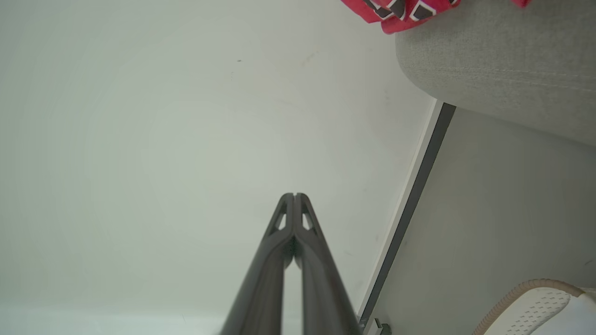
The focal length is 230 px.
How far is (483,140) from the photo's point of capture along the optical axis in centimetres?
52.7

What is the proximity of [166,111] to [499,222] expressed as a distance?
2.703ft

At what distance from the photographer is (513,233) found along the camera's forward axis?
44.5 cm

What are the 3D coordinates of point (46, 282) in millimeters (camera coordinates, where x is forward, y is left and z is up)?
(797, 927, -359)

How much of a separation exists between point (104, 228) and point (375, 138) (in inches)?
34.89

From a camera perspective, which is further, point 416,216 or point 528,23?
point 416,216

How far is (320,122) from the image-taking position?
1.994ft

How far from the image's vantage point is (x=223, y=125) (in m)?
0.60

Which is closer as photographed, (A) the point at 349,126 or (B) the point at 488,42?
(B) the point at 488,42

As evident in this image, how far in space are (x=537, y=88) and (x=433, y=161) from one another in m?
0.58

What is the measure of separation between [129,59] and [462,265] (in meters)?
0.95

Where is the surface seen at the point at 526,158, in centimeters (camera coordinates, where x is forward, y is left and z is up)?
(42.9, -46.0, 5.5)

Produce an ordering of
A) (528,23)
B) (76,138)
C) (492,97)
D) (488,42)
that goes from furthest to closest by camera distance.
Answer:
(76,138) > (492,97) > (488,42) > (528,23)

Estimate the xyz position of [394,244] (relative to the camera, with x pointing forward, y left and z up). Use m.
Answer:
(0.833, -0.364, -0.216)

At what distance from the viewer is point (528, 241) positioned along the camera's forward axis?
1.360ft

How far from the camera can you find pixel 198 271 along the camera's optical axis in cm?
84.5

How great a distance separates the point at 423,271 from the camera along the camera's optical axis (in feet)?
2.32

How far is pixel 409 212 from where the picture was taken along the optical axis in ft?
2.51

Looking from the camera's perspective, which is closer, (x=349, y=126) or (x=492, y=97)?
(x=492, y=97)

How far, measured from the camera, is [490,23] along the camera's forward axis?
165 millimetres

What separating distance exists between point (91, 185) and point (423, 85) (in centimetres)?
85.3

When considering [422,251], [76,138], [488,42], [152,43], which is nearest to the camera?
[488,42]

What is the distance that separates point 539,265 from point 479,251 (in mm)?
132
